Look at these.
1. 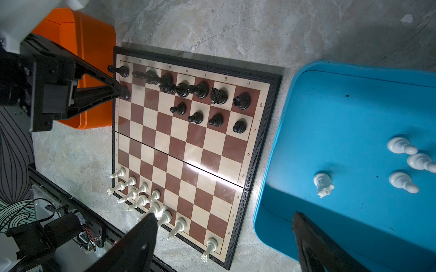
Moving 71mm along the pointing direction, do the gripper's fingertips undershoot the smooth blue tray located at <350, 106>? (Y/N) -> Y
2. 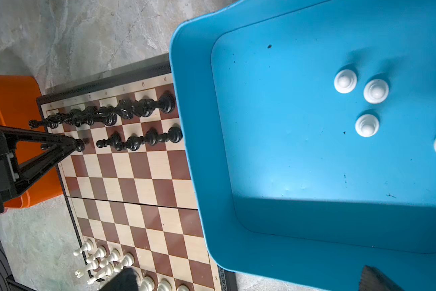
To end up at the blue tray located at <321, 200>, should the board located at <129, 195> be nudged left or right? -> Right
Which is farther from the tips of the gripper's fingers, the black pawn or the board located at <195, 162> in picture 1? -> The board
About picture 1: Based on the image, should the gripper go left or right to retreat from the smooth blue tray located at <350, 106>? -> Left
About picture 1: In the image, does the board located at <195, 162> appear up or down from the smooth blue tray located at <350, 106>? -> Down
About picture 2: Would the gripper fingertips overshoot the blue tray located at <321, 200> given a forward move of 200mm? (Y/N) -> Y
